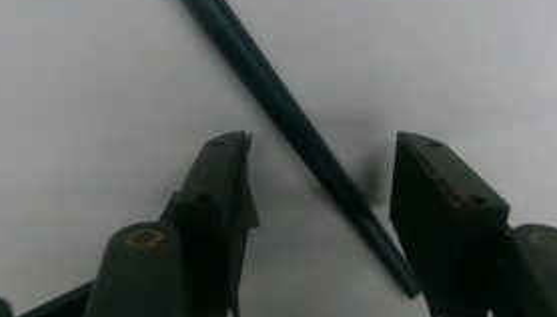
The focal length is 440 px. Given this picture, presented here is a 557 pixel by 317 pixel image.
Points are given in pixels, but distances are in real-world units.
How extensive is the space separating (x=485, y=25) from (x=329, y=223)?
6.3 cm

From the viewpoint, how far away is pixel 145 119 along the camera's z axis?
0.104 metres

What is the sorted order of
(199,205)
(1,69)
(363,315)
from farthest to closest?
1. (363,315)
2. (1,69)
3. (199,205)

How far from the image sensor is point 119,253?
0.064 meters

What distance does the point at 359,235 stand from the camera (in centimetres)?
11.6

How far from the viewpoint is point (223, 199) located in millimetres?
71

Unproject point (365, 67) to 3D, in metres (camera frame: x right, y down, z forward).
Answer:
(0.021, -0.022, 0.106)

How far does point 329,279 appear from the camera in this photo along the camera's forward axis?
118 millimetres

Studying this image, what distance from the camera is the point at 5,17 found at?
0.313 ft

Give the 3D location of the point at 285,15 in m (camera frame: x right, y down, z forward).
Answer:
(0.002, -0.034, 0.101)

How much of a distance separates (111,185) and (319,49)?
2.38 inches

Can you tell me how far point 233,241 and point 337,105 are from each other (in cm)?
4.7

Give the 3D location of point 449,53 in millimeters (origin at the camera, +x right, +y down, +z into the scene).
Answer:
(43, -26, 107)

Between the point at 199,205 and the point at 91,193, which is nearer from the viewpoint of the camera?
the point at 199,205

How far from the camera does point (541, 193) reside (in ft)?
0.387

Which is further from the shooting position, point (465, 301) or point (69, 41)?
point (69, 41)

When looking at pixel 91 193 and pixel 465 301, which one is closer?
pixel 465 301

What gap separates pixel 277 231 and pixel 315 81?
1.56 inches

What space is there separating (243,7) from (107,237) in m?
0.066

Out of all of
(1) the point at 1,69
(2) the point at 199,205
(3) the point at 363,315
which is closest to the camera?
(2) the point at 199,205

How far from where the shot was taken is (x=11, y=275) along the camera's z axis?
109mm

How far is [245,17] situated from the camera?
100 mm

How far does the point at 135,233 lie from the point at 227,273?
0.053 ft
